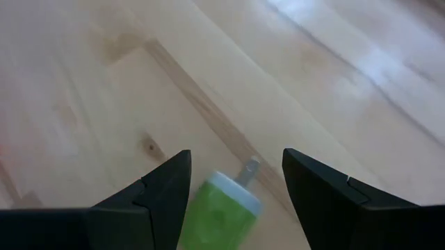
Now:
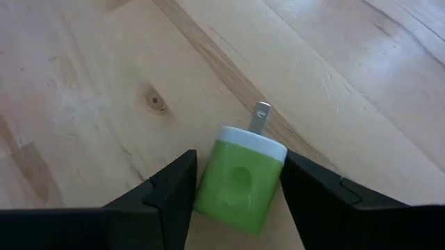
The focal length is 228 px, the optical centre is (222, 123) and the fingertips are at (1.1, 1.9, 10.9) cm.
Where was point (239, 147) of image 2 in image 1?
[222, 194]
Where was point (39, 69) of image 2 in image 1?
[41, 117]
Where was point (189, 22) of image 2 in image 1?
[184, 76]
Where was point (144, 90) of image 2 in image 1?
[142, 138]
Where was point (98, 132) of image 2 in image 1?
[97, 177]
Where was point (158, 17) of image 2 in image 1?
[156, 71]
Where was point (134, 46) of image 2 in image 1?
[133, 97]
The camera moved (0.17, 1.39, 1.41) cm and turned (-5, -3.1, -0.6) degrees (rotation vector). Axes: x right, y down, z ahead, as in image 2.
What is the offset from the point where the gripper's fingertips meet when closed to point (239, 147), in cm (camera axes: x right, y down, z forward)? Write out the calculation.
Same point in image 1: (222, 194)
Lens distortion: small
With the camera's turn undone = (222, 194) rotated by (5, 3.1, 0.6) degrees = (234, 173)
Shift in y = 173 - 147 = 26 px
Pixels from centre = 173 - 123 = 50 px
Depth = (focal length · move down - pixels from centre · move ahead) / shift = (228 · 1.39 - 50 · 1.41) / 26 = (316.92 - 70.5) / 26 = 246.42 / 26 = 9.5 cm
Right of the camera = (x - centre x) · depth / focal length = (239 - 222) · 9.5 / 228 = 0.7 cm
Down from the camera = (y - centre y) · depth / focal length = (147 - 123) · 9.5 / 228 = 1.0 cm
From the fingertips = (right, down, depth) - fingertips = (0.7, 1.0, 9.5) - (1.1, 1.9, 10.9) = (-0.4, -0.9, -1.4) cm
Would the fingertips close on that exact spot? maybe
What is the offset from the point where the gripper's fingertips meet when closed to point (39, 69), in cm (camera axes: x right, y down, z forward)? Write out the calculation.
Same point in image 1: (41, 117)
Lens distortion: small
With the camera's turn undone = (41, 117) rotated by (5, 3.1, 0.6) degrees = (59, 96)
Shift in y = 96 - 69 = 27 px
Pixels from centre = 96 - 123 = -27 px
Depth = (focal length · move down - pixels from centre · move ahead) / shift = (228 · 1.39 - (-27) · 1.41) / 27 = (316.92 - (-38.07)) / 27 = 354.99 / 27 = 13.1 cm
Right of the camera ≈ -10.7 cm
Down from the camera ≈ -3.2 cm
From the fingertips = (right, down, depth) - fingertips = (-10.7, -3.2, 13.1) - (1.1, 1.9, 10.9) = (-11.8, -5.1, 2.2) cm
Would the fingertips close on that exact spot? no
